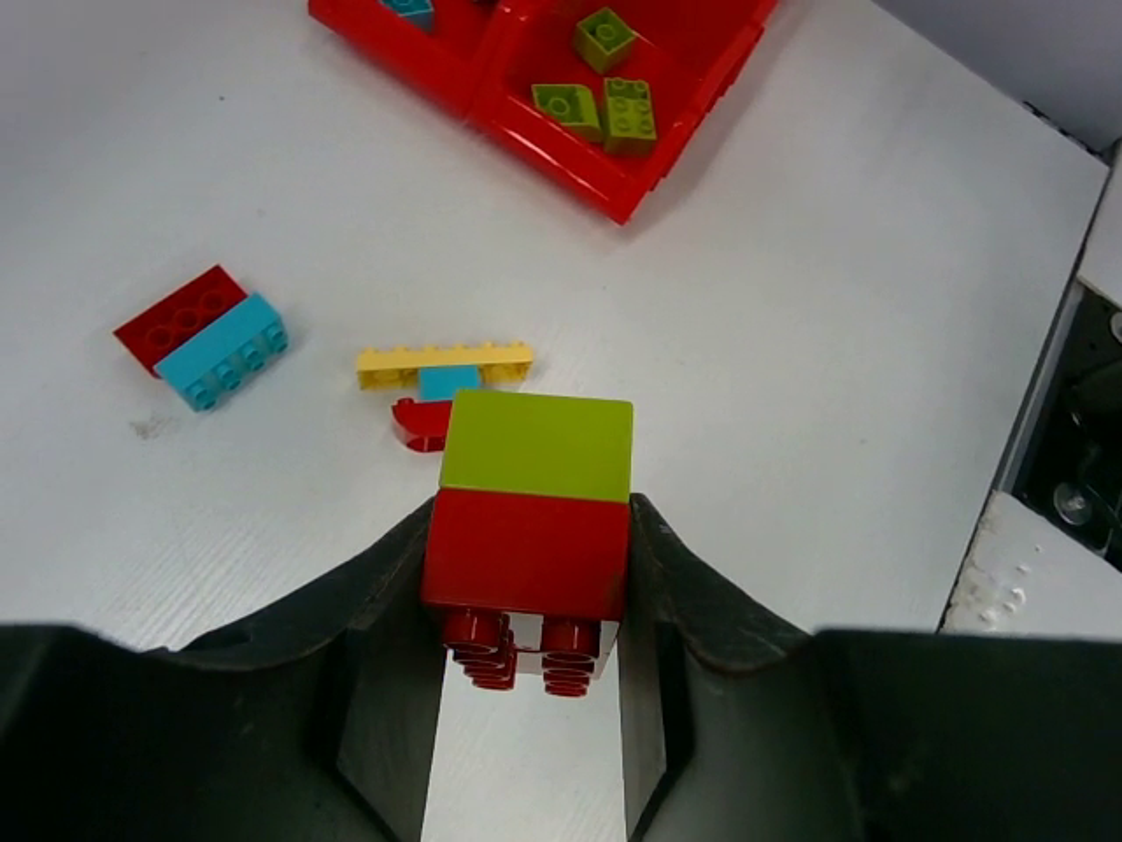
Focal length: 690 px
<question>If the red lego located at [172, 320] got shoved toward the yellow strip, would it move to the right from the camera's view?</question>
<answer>yes</answer>
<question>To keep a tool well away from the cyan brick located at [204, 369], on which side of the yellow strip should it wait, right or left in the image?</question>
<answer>right</answer>
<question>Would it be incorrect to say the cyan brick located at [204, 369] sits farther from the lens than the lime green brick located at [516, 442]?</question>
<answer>no</answer>
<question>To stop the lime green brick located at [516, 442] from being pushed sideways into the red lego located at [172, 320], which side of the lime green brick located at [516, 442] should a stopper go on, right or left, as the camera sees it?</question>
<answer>left</answer>
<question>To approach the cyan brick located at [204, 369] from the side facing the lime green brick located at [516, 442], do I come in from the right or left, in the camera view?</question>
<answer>right</answer>
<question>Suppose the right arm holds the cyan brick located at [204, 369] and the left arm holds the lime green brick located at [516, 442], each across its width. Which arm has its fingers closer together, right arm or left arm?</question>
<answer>left arm</answer>
